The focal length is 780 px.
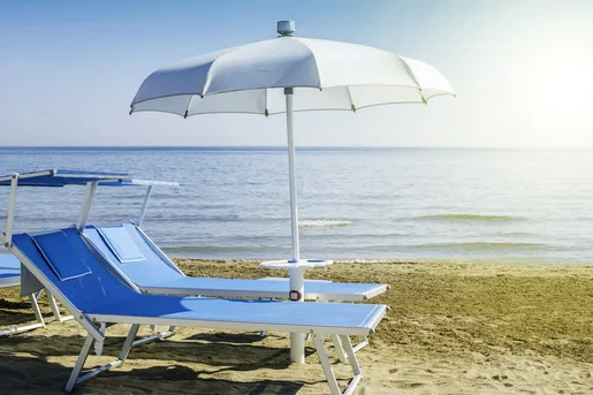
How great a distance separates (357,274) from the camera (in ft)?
32.1

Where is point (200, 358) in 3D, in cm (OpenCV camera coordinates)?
(-68, 115, 557)

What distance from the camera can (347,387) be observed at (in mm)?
4666

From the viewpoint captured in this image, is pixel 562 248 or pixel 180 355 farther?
pixel 562 248

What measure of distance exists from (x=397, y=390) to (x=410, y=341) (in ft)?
4.64

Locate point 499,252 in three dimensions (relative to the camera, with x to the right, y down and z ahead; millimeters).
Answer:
(3700, 1009, 14125)

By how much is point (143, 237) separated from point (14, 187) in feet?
6.87

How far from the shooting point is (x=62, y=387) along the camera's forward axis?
4.78 meters

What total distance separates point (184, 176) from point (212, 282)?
123 feet

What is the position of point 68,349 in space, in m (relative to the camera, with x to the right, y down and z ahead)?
(-1.70, 1.13, 5.83)

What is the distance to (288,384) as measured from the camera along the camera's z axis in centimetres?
489

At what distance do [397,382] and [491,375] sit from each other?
645 mm

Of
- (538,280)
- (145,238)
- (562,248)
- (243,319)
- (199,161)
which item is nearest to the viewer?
(243,319)

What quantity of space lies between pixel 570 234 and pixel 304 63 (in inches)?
556

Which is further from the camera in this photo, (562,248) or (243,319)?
(562,248)

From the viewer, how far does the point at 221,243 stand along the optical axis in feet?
50.5

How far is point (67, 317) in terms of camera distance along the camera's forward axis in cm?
696

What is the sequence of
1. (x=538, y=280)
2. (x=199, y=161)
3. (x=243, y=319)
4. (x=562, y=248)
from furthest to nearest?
(x=199, y=161) → (x=562, y=248) → (x=538, y=280) → (x=243, y=319)

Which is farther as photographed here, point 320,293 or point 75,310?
point 320,293

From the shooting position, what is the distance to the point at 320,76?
4.55 metres

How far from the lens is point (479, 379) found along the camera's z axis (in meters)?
4.94

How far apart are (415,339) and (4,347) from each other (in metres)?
3.14

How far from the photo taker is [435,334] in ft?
20.7
